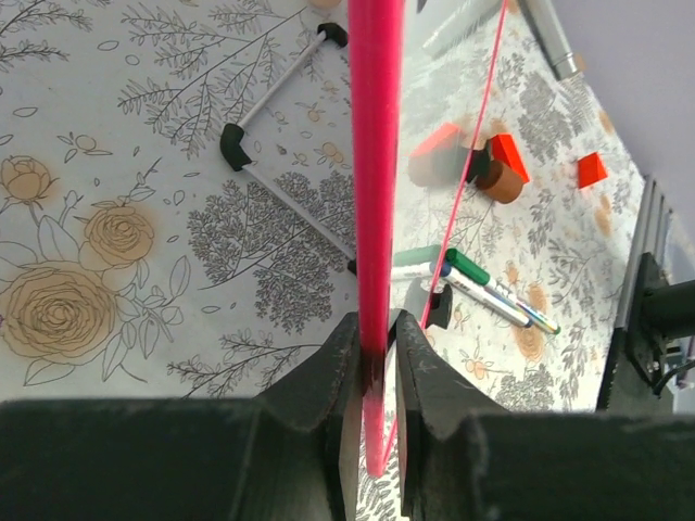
In terms of distance to the camera, between the spot at pixel (191, 148) and the spot at pixel (25, 227) the larger belongs to the spot at pixel (191, 148).
Of the spot at pixel (223, 177) and the spot at pixel (292, 39), the one with the larger depth is the spot at pixel (292, 39).
The camera sees the spot at pixel (72, 357) at a depth of 186 mm.
The actual distance between the spot at pixel (191, 148) and the spot at pixel (25, 227) is close to 84 mm.
Looking through the camera, the spot at pixel (139, 173) is about 225 mm away.
